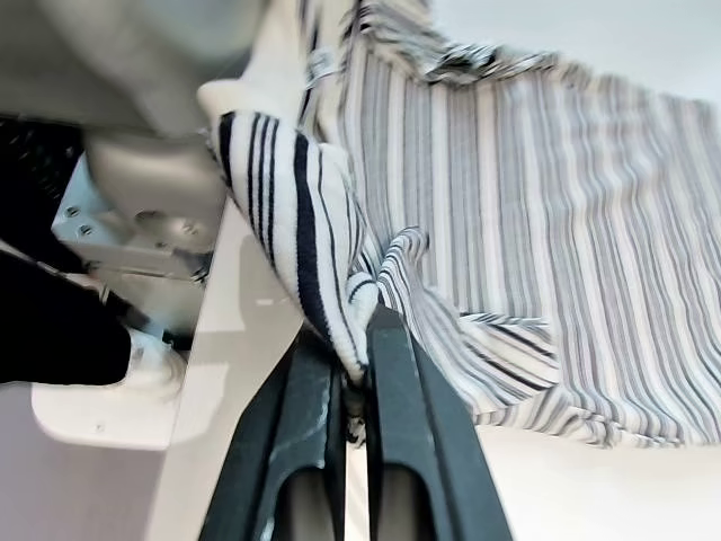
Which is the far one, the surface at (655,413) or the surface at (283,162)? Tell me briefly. I think the surface at (655,413).
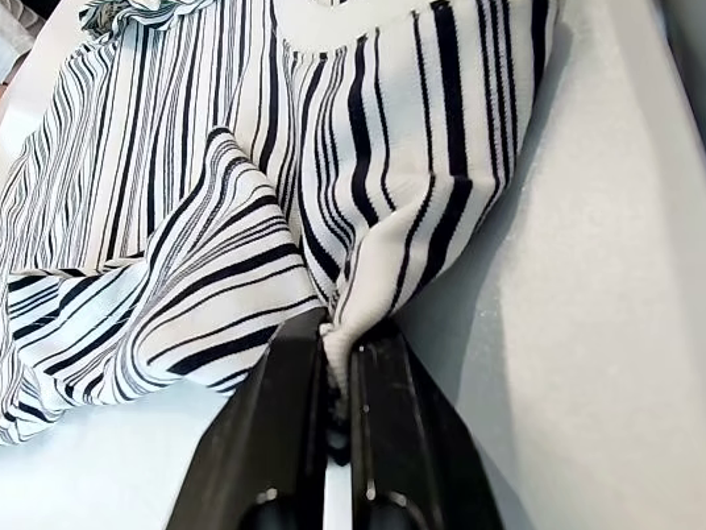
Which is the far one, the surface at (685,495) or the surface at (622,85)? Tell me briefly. I think the surface at (622,85).
